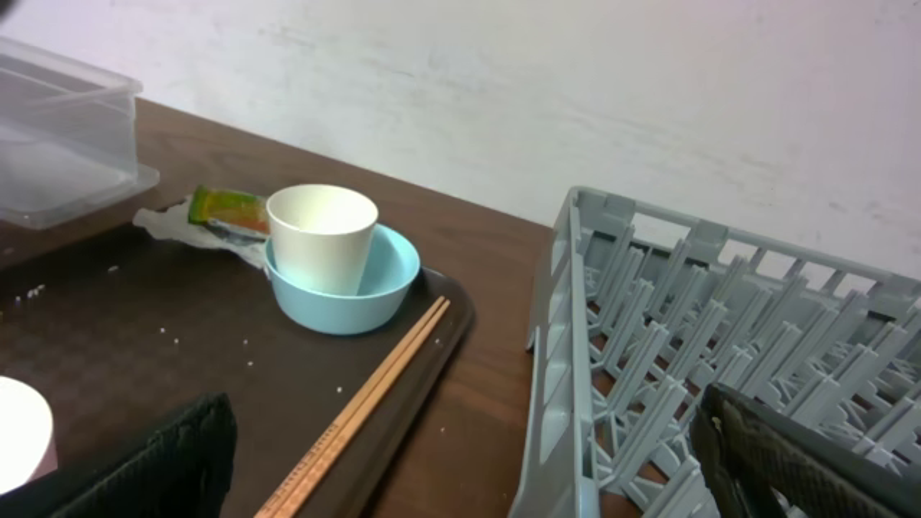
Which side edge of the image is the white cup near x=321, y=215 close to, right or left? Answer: left
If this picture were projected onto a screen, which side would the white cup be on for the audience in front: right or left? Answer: left
